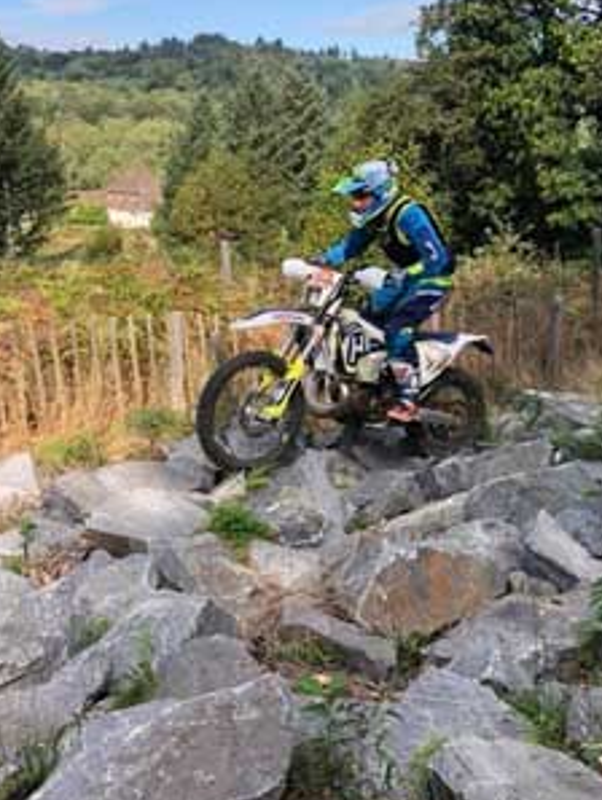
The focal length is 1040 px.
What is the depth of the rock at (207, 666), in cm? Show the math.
Edge pixels: (152, 695), (262, 667)
Actual span ≈ 33.9 cm
Apparent span = √((262 − 152)² + (695 − 667)²) = 114 px
Distance from the camera = focal length × actual span ÷ apparent span = 1040 × 33.9 ÷ 114 = 309.3 cm
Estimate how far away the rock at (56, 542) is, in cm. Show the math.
Edge pixels: (24, 542), (88, 542)
Actual span ≈ 28.6 cm
Apparent span = 88 − 24 = 64 px
Distance from the camera = focal length × actual span ÷ apparent span = 1040 × 28.6 ÷ 64 = 464.8 cm
